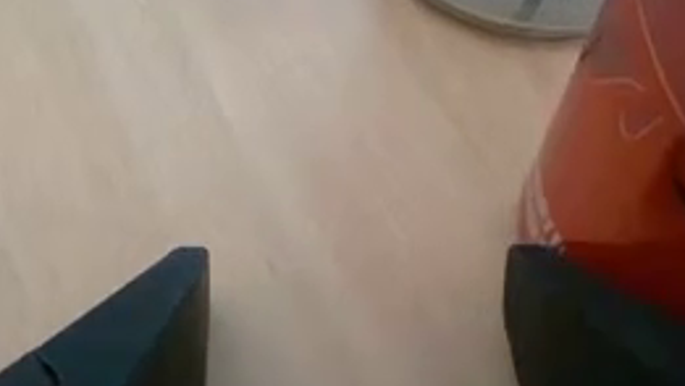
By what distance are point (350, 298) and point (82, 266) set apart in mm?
37

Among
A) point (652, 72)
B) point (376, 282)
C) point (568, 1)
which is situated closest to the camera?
point (652, 72)

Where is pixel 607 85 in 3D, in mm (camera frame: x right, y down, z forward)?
(29, -12, 96)

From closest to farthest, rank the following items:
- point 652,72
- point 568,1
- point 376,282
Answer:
1. point 652,72
2. point 376,282
3. point 568,1

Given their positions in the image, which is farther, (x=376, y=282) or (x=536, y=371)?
(x=376, y=282)

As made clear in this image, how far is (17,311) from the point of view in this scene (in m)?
0.110

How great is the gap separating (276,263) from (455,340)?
2.7 cm

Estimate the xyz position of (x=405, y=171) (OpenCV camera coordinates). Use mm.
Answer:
(10, -4, 139)

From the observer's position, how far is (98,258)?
11.7 cm

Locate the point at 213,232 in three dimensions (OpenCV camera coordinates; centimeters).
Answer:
(-1.9, 0.6, 12.4)

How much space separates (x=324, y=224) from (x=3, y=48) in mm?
65

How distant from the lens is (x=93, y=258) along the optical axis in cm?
11.7

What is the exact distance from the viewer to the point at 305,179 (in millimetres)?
134

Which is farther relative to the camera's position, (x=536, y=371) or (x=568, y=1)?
(x=568, y=1)

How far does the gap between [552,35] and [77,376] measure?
0.126 metres

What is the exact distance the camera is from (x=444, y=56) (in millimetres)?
163

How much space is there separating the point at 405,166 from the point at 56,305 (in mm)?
59

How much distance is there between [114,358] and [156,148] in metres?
0.064

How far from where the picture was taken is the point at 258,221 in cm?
12.7

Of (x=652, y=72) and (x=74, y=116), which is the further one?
(x=74, y=116)

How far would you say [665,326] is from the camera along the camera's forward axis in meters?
0.083

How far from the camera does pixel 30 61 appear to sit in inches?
5.62

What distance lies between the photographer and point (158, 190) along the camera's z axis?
5.02 inches
